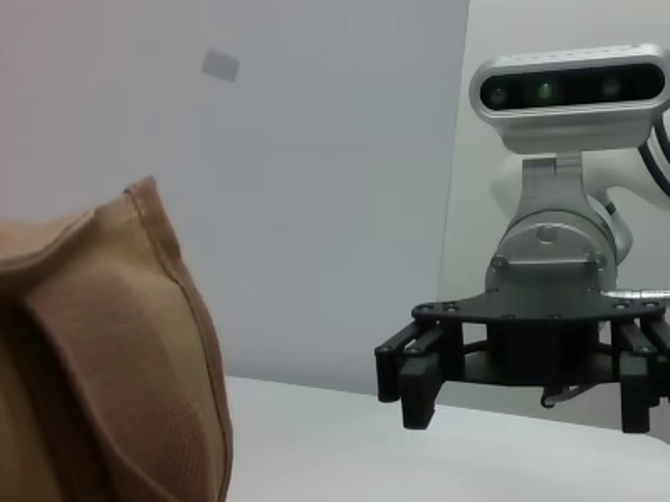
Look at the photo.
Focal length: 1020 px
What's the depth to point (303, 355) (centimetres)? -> It's about 78.4 cm away.
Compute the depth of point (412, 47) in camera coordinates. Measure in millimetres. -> About 729 mm.
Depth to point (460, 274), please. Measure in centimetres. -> About 151.0 cm.
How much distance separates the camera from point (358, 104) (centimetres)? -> Its depth is about 74.4 cm.
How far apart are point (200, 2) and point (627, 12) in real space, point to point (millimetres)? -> roughly 903 mm
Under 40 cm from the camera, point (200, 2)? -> no
